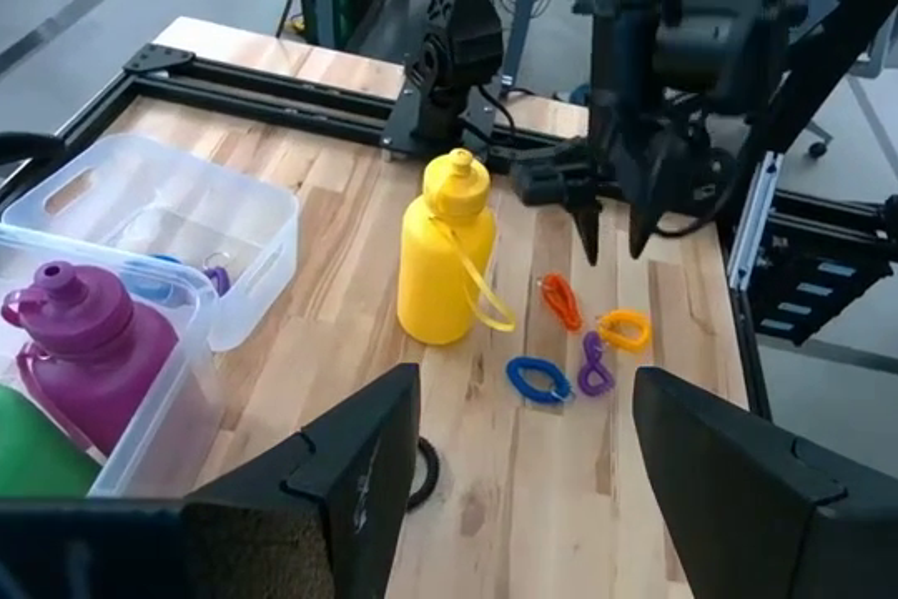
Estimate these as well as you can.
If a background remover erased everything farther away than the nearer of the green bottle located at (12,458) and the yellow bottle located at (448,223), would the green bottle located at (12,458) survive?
yes

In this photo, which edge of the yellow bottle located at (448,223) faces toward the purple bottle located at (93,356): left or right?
left

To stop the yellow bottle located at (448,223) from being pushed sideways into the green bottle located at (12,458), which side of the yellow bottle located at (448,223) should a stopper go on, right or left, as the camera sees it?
left

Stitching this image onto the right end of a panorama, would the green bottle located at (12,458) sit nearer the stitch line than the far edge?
yes

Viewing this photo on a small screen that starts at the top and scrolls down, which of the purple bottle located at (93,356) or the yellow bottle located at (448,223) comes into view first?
the yellow bottle

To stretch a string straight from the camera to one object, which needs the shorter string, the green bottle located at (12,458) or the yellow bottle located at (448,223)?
the green bottle

